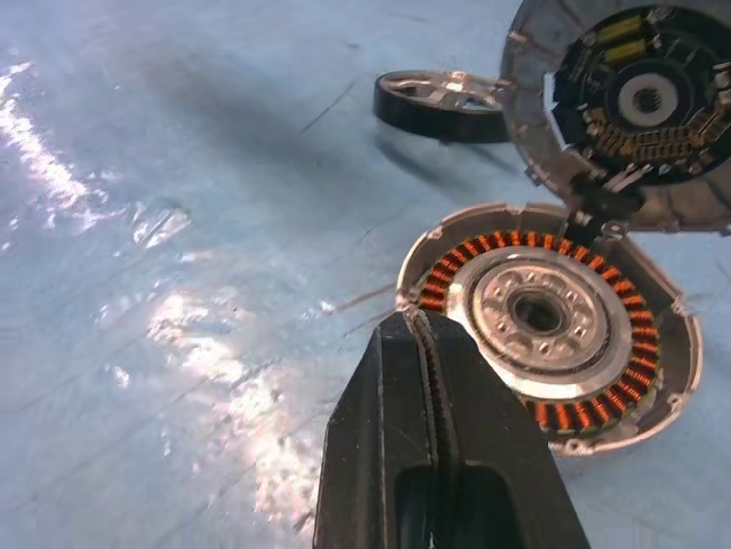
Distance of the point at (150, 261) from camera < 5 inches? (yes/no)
no
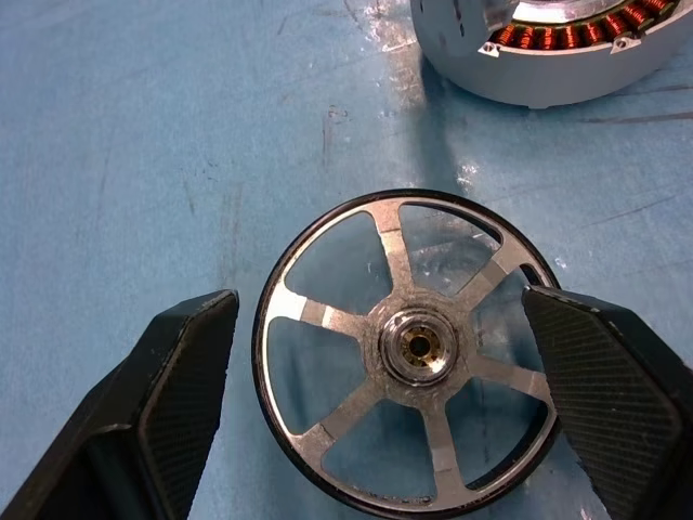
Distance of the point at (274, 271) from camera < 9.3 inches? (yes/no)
yes
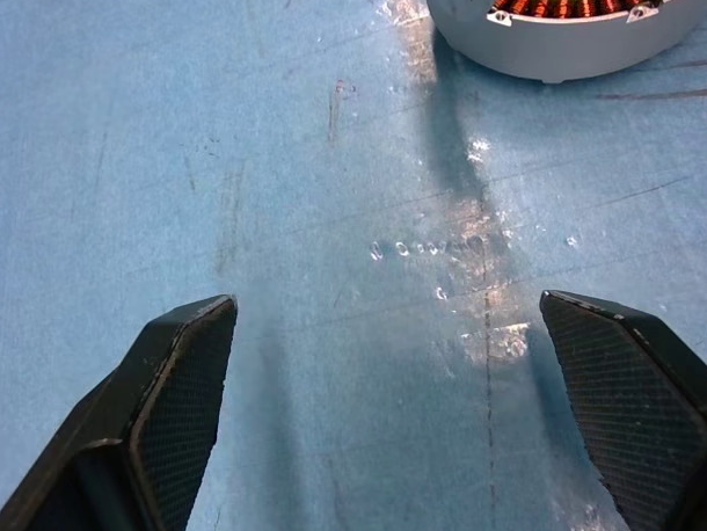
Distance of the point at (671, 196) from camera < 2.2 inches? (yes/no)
no
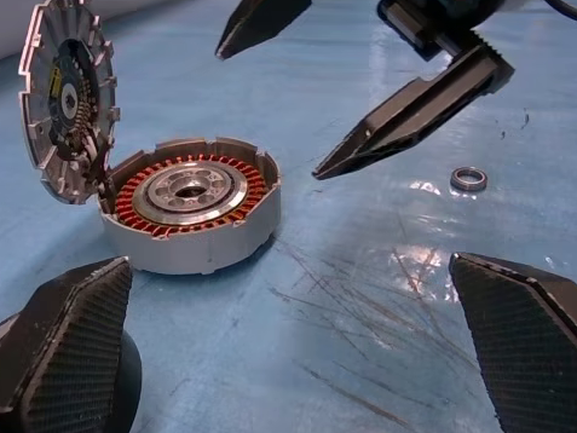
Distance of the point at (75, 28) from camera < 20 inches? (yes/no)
yes
